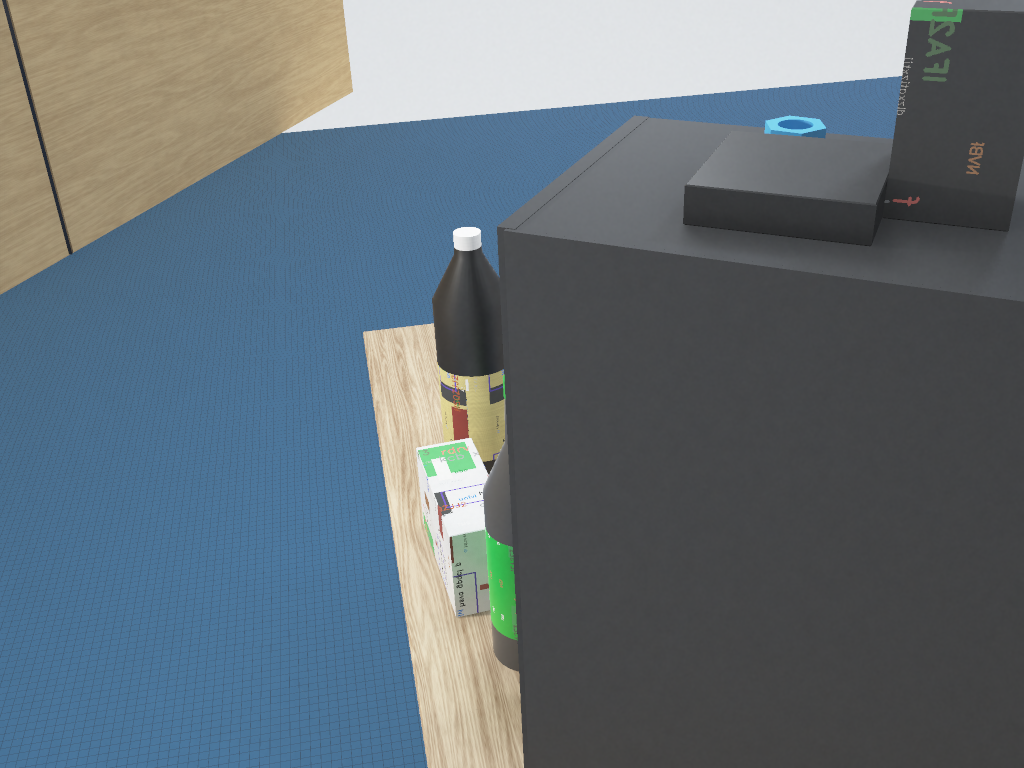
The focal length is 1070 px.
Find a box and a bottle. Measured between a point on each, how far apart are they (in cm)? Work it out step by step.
Box: pixel (791, 187), depth ≈ 63.5 cm
Bottle: pixel (470, 348), depth ≈ 118.9 cm
Gap in the image plane ≈ 22.5 cm
Depth gap = 118.9 − 63.5 = 55.4 cm
Straight-line distance = √(gap in the image plane² + depth gap²) = √(22.5² + 55.4²) = 59.8 cm
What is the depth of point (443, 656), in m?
1.044
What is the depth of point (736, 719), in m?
0.773
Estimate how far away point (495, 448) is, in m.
1.260
